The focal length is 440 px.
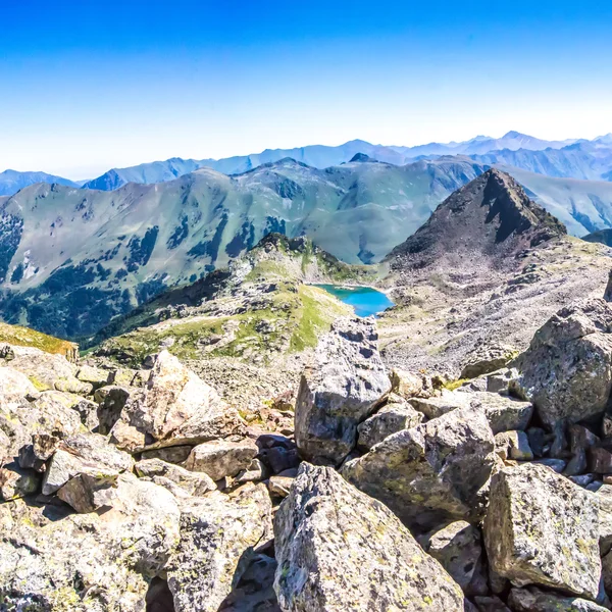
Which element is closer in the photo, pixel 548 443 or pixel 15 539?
pixel 15 539

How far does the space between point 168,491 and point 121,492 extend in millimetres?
1781

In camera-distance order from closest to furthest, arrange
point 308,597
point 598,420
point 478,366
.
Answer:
point 308,597
point 598,420
point 478,366

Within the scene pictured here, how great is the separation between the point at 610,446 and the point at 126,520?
16.8 meters

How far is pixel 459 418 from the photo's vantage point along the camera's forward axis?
14438mm

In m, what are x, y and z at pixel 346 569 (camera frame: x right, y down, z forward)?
(0.85, 5.55, 9.30)

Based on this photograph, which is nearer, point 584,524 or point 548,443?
point 584,524

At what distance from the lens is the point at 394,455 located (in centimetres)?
1372

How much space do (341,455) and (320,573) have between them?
7.46 m

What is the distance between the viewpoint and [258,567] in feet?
38.7

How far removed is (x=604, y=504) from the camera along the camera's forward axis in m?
13.6

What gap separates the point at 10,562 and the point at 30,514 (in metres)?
1.91

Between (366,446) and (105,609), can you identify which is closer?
(105,609)

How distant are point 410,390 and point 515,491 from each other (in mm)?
8475

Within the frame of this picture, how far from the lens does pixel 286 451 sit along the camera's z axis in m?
18.1

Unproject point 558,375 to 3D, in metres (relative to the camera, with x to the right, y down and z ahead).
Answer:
(10.66, 2.95, 18.67)

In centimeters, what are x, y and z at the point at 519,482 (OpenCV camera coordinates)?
(582, 482, 1205)

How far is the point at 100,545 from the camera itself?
1095cm

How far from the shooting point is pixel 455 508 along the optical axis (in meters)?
13.4

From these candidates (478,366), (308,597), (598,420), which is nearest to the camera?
(308,597)

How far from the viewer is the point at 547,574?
10570 mm

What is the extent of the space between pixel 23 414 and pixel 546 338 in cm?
2268

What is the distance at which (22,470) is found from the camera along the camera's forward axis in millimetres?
12969
